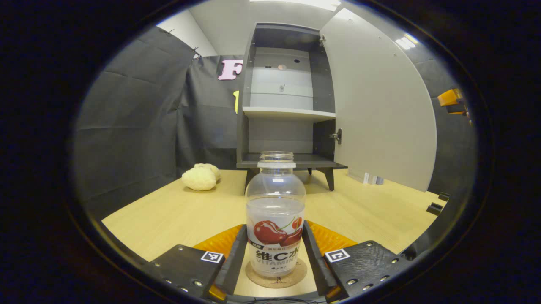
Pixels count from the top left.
estimated depth of the spot at pixel <344, 207>: 13 inches.
sensor-to-spot at pixel <324, 83> distance: 20 inches.
farther target (the spot at pixel <271, 156>, the spot at pixel <285, 211>): The spot at pixel <271, 156>.
deeper of the spot at pixel <198, 238> and the spot at pixel <189, 215>: The spot at pixel <189, 215>.
the spot at pixel <285, 95> depth estimate: 26 inches.
